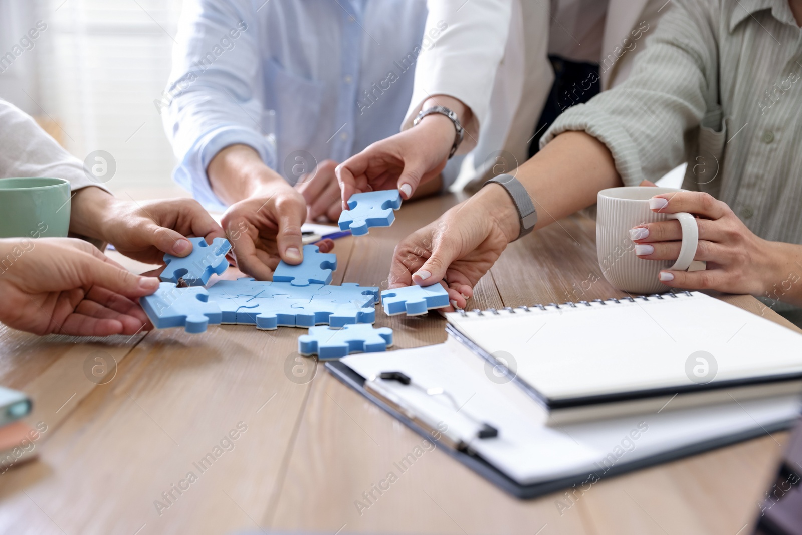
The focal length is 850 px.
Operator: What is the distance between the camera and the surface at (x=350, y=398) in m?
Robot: Depth: 0.552 m.
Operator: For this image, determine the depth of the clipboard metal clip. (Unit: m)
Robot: 0.539 m, roughly.
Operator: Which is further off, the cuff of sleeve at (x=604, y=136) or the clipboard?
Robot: The cuff of sleeve.
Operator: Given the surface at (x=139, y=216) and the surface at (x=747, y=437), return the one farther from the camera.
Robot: the surface at (x=139, y=216)
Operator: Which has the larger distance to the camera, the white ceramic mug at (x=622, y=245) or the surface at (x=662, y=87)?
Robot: I'd go with the surface at (x=662, y=87).
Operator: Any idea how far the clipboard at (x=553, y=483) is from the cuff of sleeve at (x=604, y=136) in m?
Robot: Roughly 0.486 m.
